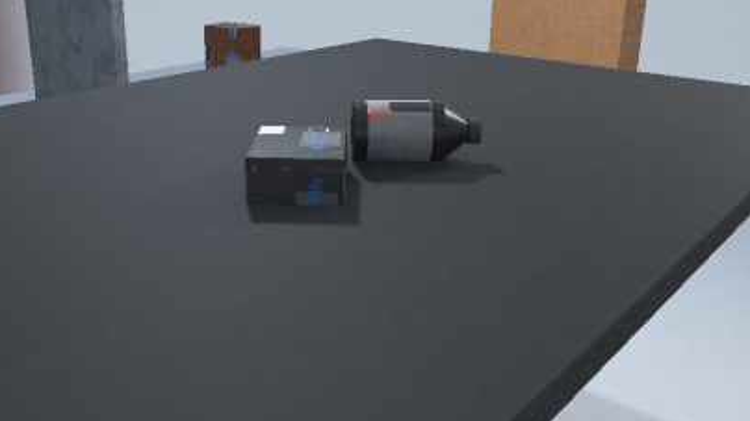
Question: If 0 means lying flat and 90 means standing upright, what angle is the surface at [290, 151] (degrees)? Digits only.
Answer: 2

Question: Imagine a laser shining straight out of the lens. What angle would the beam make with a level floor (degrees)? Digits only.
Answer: 21

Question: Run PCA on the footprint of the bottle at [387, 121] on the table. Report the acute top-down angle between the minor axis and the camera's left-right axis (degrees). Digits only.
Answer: 85

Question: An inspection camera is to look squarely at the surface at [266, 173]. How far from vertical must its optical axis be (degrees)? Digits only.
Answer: 90

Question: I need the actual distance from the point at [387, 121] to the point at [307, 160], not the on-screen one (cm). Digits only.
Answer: 14.7

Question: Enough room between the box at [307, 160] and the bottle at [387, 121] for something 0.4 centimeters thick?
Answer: yes

